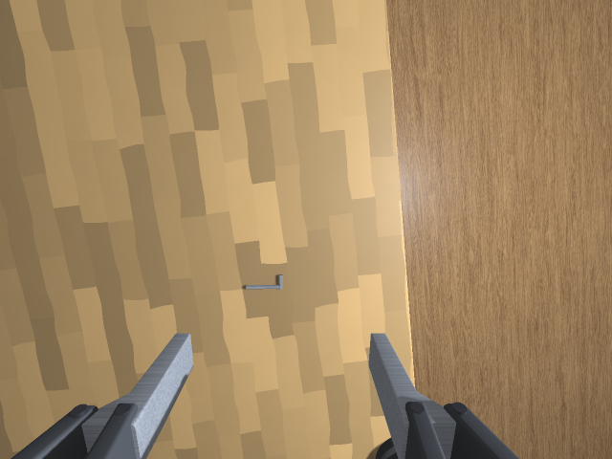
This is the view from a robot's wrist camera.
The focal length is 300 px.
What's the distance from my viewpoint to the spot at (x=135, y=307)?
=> Approximately 0.450 m.
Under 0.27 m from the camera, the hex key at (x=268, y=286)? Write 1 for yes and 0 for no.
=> 0
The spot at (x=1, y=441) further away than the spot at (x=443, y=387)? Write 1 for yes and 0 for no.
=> 0
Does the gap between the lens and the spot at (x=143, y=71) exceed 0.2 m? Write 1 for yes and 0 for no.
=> 1
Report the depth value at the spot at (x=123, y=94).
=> Approximately 0.415 m.
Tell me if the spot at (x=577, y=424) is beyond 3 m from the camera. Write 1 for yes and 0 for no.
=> 0
